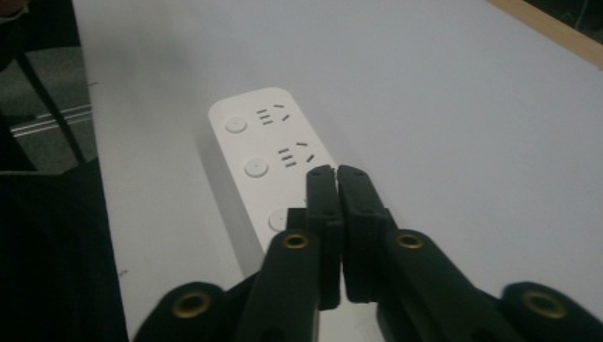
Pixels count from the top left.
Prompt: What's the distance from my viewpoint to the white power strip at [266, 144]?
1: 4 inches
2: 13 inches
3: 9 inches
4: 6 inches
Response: 3: 9 inches

